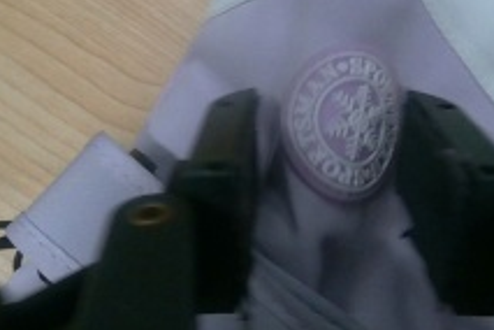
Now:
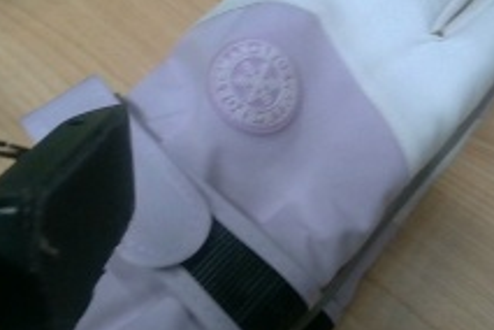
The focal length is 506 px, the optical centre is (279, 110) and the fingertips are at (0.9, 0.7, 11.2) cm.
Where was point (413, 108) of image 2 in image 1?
out of view
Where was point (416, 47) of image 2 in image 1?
out of view
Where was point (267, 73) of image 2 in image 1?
[368, 101]
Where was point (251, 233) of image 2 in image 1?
out of view
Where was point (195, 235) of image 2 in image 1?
out of view
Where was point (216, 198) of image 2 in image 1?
[343, 321]
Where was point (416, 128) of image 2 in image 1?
out of view
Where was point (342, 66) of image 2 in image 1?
[453, 58]
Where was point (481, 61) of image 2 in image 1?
out of view
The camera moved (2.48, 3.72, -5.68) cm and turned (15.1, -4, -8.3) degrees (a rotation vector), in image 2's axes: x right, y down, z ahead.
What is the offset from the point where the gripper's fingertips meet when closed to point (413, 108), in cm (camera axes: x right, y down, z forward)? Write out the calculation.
Match in image 1: out of view, so can't triangulate
Depth ~ 15.0 cm
Right of the camera = (x - centre x) * depth / focal length = (413 - 279) * 15.0 / 506 = 4.0 cm
Down from the camera = (y - centre y) * depth / focal length = (108 - 110) * 15.0 / 506 = -0.1 cm
From the fingertips = (right, down, depth) - fingertips = (4.0, -0.1, 15.0) - (0.9, 0.7, 11.2) = (3.1, -0.8, 3.8) cm
Would closing now pinch that exact spot? no
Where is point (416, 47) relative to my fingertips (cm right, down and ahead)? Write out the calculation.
Match in image 1: out of view, so can't triangulate
Depth ~ 16.0 cm
Right of the camera = (x - centre x) * depth / focal length = (416 - 279) * 16.0 / 506 = 4.3 cm
Down from the camera = (y - centre y) * depth / focal length = (47 - 110) * 16.0 / 506 = -2.0 cm
From the fingertips = (right, down, depth) - fingertips = (4.3, -2.0, 16.0) - (0.9, 0.7, 11.2) = (3.4, -2.7, 4.8) cm
Would closing now pinch that exact spot? no
